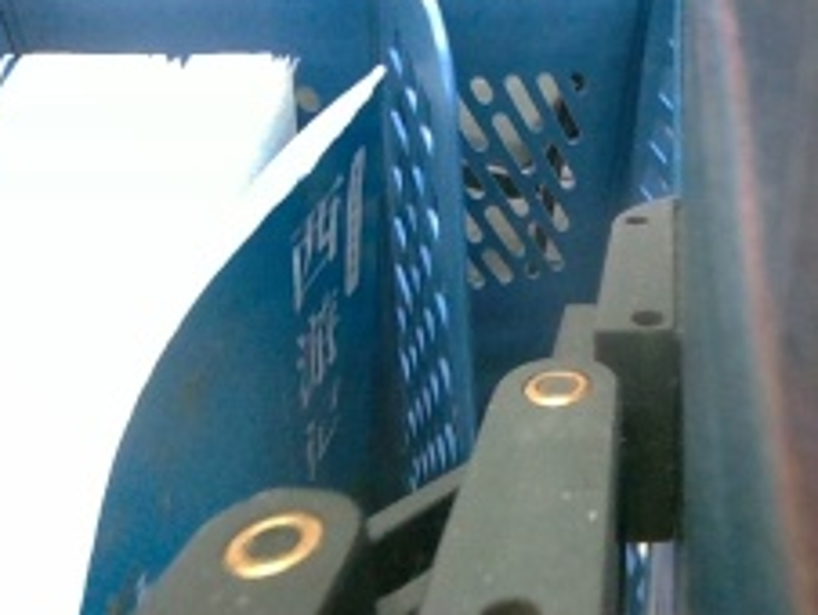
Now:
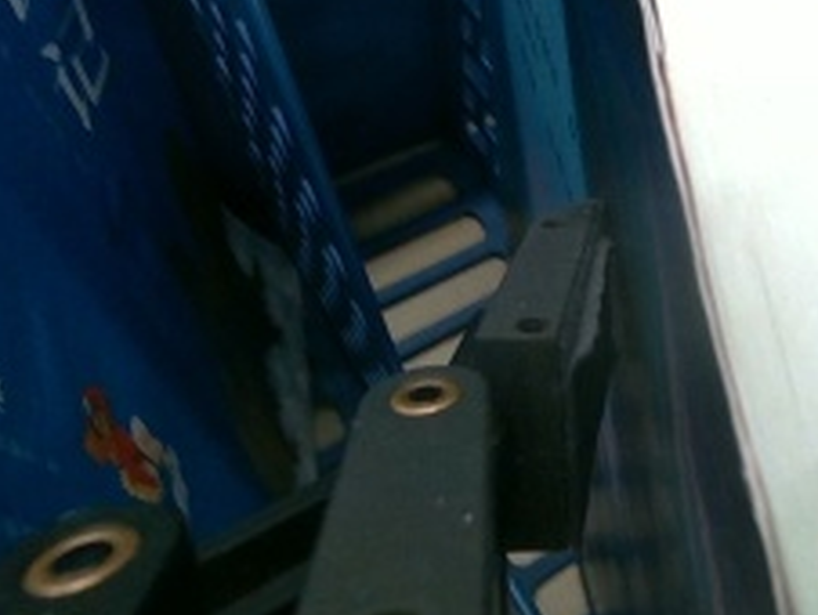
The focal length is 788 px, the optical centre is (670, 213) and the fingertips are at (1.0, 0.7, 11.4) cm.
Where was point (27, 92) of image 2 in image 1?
[290, 459]
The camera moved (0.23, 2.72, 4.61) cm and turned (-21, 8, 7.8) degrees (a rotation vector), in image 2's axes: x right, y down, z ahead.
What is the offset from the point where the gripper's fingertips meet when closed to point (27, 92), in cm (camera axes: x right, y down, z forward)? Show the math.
Match in image 1: (290, 459)
Lens distortion: small
With the camera's turn undone = (290, 459) rotated by (21, -8, -7.8) degrees = (190, 227)
Parallax in x = 190 - 27 = 163 px
Pixels from centre = 190 - 670 = -480 px
Depth = (focal length * move right - pixels from centre * move ahead) / parallax = (788 * 0.23 - (-480) * 4.61) / 163 = (181.24 - (-2212.8)) / 163 = 2394.04 / 163 = 14.7 cm
Right of the camera ≈ -12.2 cm
Down from the camera ≈ -2.3 cm
From the fingertips = (right, down, depth) - fingertips = (-12.2, -2.3, 14.7) - (1.0, 0.7, 11.4) = (-13.2, -3.0, 3.3) cm
Between the fingers? no
